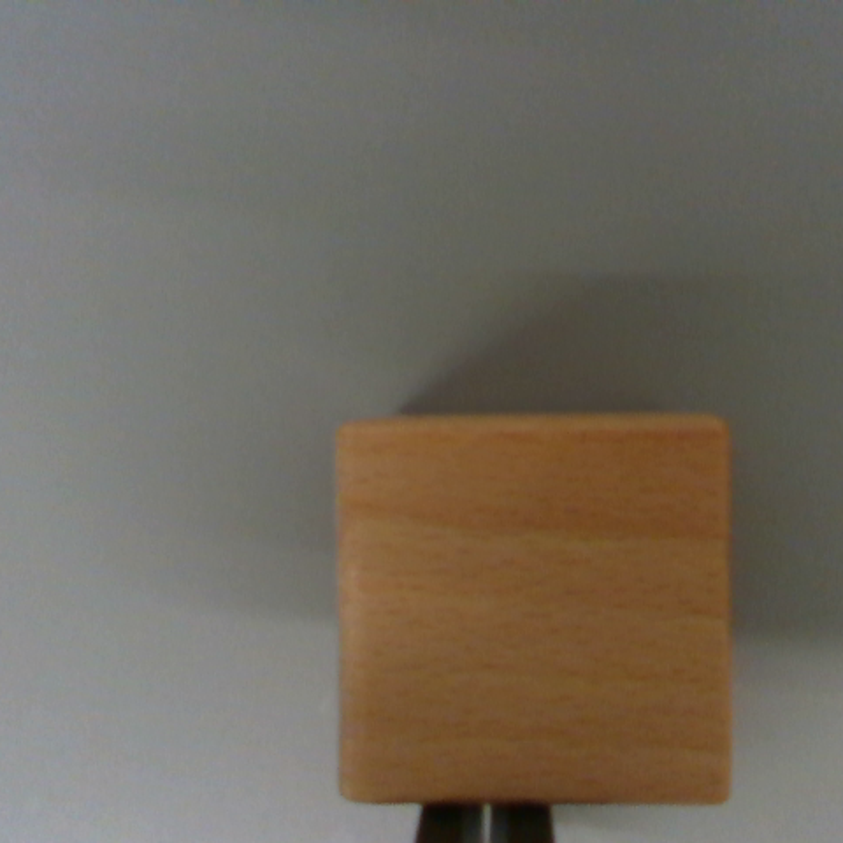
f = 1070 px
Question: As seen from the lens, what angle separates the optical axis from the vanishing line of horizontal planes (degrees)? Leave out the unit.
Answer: 84

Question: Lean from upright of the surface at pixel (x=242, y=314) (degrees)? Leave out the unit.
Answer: 90

